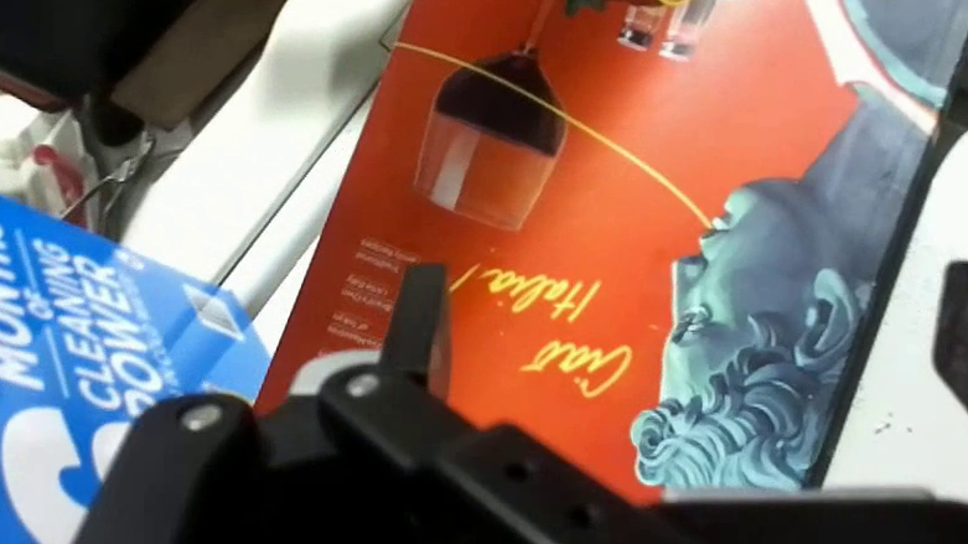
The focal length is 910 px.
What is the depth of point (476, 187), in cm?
40.1
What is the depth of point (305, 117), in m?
0.590
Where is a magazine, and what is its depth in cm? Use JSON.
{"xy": [645, 149], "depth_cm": 38.9}
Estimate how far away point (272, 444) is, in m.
0.111
